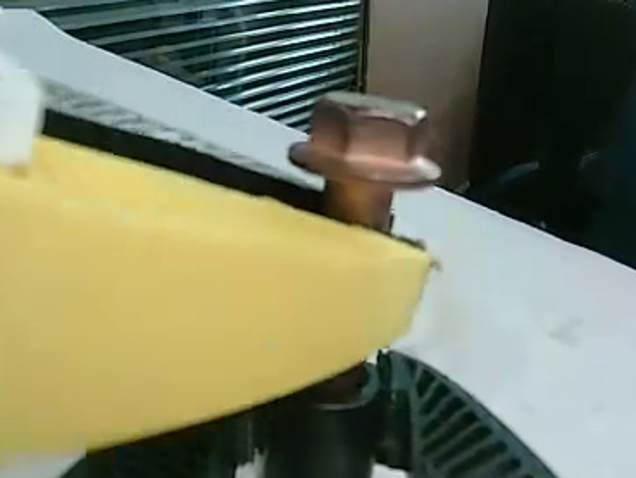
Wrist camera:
Of the two, the spot at (554, 399) and the spot at (233, 320), the one nearest the camera is the spot at (233, 320).
Of the spot at (581, 409) and the spot at (178, 361), the one with the larger depth is the spot at (581, 409).
The distance from the camera to the spot at (147, 366) is 70 mm.
Depth-wise, of the spot at (448, 247) and the spot at (323, 283), the nearer is the spot at (323, 283).
A string stretched from the spot at (323, 283) to the spot at (581, 409) would measure 297 mm.
